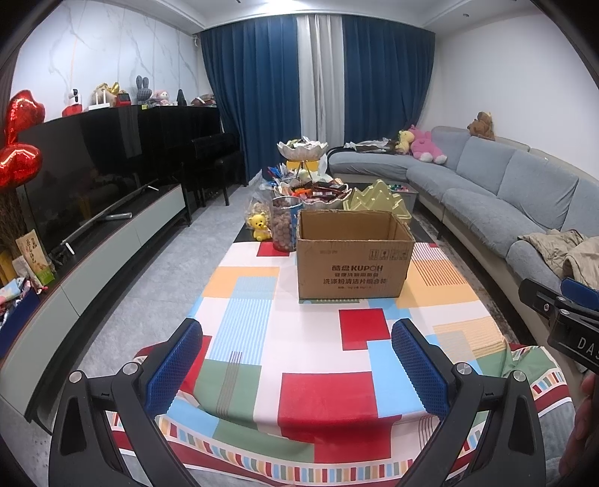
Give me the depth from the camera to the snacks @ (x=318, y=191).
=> About 75.1 centimetres from the camera.
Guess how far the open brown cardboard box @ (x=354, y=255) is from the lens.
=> It's 42.5 centimetres away.
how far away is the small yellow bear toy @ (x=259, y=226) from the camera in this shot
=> Roughly 70.5 centimetres.
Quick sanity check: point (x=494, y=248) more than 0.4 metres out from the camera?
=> yep
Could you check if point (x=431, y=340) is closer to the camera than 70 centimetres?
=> yep
